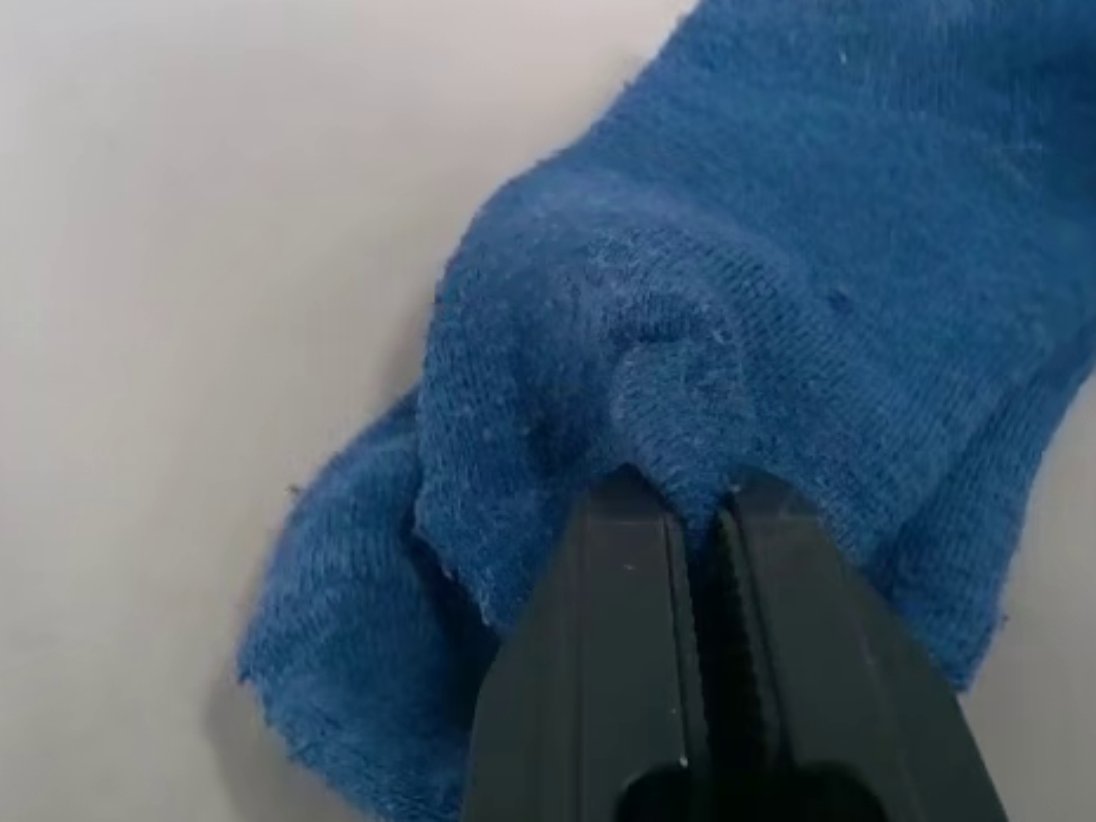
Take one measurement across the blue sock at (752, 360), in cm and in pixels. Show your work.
True size: about 8.3 cm
Opposite edges: (494, 198), (1018, 527)
Size in pixels = sqrt((1018 - 494)^2 + (527 - 198)^2) = 619 px
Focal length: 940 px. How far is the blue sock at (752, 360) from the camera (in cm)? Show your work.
Distance = focal length * true size / size in pixels = 940 * 8.3 / 619 = 12.6 cm
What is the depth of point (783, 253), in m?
0.131
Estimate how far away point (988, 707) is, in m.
0.106
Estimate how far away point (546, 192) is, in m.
0.135
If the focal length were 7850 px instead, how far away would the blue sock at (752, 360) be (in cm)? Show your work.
Distance = focal length * true size / size in pixels = 7850 * 8.3 / 619 = 105.3 cm
